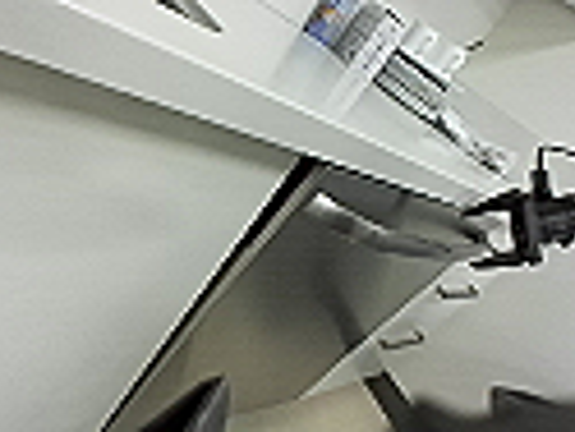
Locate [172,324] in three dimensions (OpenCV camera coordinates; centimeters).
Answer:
(-15.9, 15.0, 57.8)

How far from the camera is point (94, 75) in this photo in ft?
0.849

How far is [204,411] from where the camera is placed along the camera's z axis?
0.397 feet

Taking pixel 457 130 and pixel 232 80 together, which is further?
pixel 457 130

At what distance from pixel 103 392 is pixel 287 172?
450mm

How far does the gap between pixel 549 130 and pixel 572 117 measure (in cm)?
6.8

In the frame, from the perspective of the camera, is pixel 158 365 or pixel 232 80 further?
pixel 158 365

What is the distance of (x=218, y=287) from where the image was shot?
549mm

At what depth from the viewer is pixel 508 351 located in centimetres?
129.6

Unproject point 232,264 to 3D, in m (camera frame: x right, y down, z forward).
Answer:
(-0.071, 0.062, 0.534)

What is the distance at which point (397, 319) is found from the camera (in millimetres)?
1107

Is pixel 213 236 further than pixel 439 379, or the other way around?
pixel 439 379

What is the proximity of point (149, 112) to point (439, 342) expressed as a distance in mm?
1361

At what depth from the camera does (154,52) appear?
0.265 meters

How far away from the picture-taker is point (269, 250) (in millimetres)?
527

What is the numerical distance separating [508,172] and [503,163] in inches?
2.49

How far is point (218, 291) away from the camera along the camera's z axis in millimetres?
553
